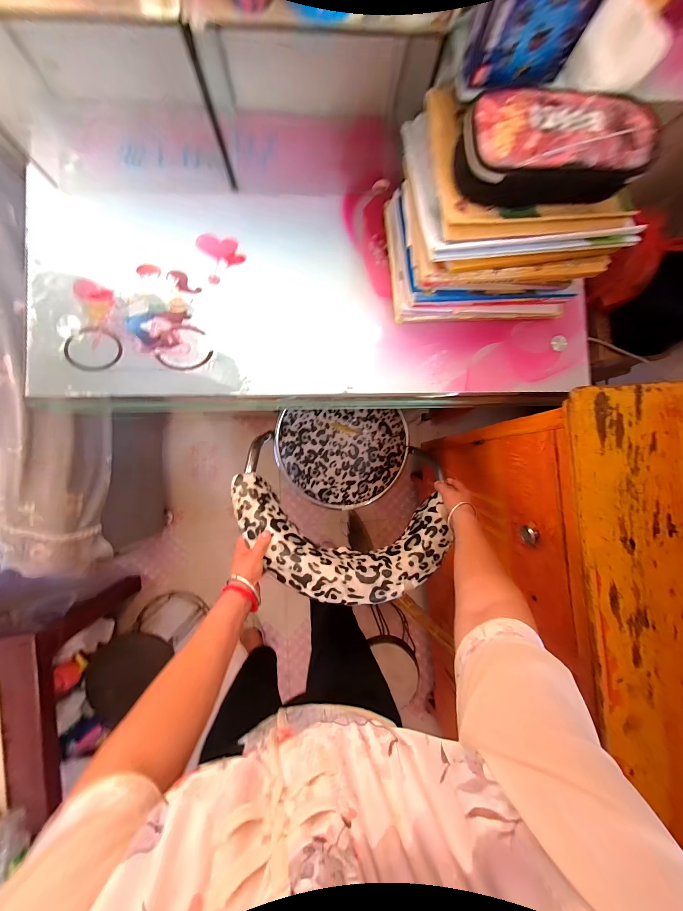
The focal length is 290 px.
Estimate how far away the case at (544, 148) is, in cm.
34.6
